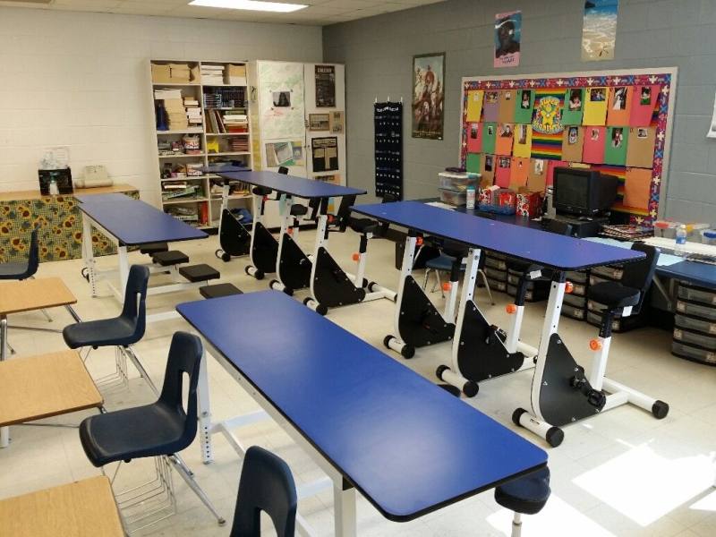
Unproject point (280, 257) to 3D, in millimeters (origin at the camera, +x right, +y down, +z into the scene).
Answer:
(-742, -107, 5992)

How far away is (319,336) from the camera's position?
272 cm

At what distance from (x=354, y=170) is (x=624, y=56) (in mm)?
4640

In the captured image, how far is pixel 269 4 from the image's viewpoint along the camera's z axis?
732cm

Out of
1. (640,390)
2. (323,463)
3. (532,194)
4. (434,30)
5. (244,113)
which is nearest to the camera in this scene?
(323,463)

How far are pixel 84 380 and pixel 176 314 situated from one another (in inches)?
107

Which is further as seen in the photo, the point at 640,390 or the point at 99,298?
the point at 99,298

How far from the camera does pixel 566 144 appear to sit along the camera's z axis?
5820mm

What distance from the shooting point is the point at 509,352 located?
4.22m

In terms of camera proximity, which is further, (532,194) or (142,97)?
(142,97)

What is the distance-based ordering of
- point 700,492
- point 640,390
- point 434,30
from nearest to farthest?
point 700,492 < point 640,390 < point 434,30

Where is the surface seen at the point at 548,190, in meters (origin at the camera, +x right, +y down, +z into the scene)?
(1.83, -0.75, 6.02)

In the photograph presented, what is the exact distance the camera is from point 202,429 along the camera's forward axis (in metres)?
3.26

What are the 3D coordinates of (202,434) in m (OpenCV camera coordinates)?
(-0.81, 0.86, 3.26)

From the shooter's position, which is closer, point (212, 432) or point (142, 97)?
point (212, 432)

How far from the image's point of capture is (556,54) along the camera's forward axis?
5828 mm

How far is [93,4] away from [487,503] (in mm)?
6815

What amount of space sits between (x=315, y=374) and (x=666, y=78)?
4.09 metres

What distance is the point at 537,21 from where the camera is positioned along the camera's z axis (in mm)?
5977

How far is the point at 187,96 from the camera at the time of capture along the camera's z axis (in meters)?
8.33

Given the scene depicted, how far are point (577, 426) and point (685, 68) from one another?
298cm

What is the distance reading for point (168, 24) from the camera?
8.12 m

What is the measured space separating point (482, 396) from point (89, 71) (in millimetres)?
6440
